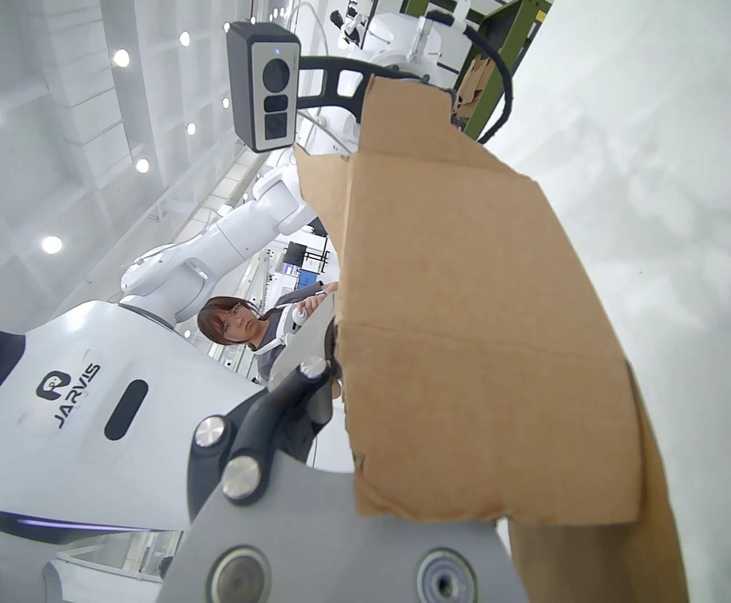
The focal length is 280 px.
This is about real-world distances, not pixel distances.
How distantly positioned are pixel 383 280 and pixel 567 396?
45mm

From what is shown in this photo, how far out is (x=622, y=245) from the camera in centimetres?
22.9

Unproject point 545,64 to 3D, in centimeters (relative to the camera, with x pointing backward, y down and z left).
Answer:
(-35.6, -32.6, -27.5)

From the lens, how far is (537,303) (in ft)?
0.199

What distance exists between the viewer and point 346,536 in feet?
0.154

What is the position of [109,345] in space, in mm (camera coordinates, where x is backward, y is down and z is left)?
(-321, 67, 304)

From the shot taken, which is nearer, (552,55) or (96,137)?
(552,55)

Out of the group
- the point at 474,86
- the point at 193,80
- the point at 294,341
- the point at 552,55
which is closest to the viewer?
the point at 294,341

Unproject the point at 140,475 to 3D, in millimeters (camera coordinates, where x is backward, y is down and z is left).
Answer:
(-291, 212, 245)

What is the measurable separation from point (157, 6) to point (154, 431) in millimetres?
6058

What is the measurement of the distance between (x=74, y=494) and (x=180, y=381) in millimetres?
152

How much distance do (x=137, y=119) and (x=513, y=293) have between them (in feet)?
19.586

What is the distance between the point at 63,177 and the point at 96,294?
5.666 feet

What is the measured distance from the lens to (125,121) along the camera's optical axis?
158.01 inches

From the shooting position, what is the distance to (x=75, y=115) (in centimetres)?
324.3

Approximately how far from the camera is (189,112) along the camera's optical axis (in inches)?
195.22

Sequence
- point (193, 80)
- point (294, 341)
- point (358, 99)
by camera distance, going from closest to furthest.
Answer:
point (294, 341) → point (358, 99) → point (193, 80)

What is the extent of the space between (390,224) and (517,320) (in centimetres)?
3.9

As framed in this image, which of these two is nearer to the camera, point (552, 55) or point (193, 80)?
point (552, 55)

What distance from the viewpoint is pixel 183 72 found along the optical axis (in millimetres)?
4504

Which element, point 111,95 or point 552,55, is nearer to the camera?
point 552,55

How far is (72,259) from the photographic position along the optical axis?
3750 millimetres

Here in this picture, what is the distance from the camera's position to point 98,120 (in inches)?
140.07
